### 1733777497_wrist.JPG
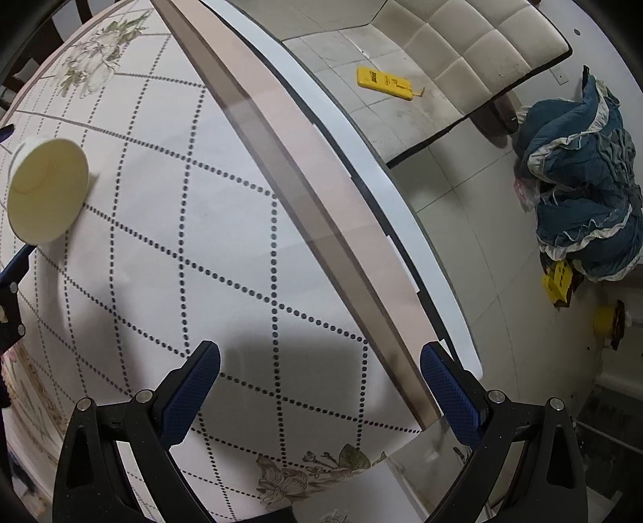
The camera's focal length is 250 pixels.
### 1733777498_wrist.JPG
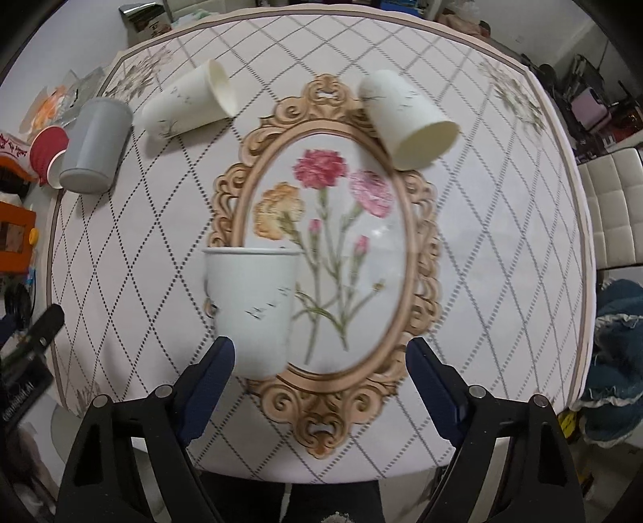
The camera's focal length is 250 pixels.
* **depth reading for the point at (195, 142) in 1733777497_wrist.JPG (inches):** 5.0
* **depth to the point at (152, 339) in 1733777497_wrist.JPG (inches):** 5.0
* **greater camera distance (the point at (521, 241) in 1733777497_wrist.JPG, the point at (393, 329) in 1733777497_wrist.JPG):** point at (521, 241) in 1733777497_wrist.JPG
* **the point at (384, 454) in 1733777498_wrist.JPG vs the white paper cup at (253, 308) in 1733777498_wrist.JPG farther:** point at (384, 454) in 1733777498_wrist.JPG
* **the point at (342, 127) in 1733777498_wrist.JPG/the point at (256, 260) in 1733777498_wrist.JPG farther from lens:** point at (342, 127) in 1733777498_wrist.JPG
